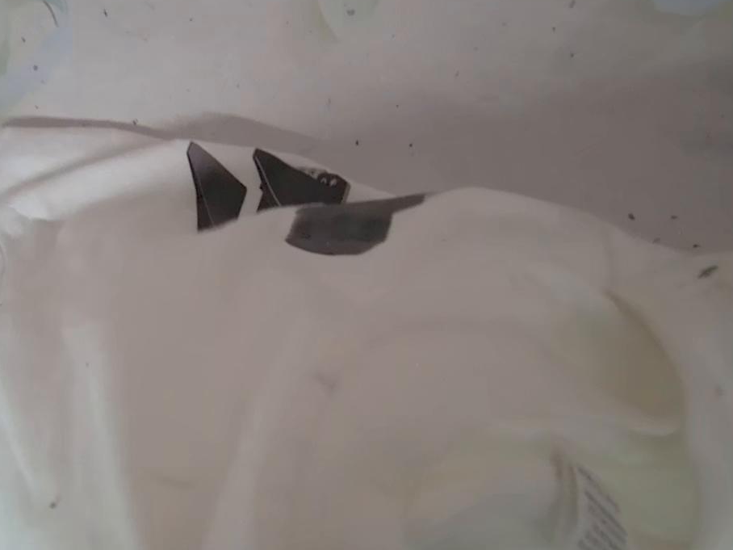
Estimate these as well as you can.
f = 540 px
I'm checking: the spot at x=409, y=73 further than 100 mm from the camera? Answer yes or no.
yes
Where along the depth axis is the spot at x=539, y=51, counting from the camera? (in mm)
296 mm
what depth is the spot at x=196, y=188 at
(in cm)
25.5 cm
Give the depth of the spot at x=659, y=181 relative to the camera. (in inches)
11.4 in
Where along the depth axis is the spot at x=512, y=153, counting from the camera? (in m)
0.289 m
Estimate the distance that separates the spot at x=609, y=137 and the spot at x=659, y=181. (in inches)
1.1 in
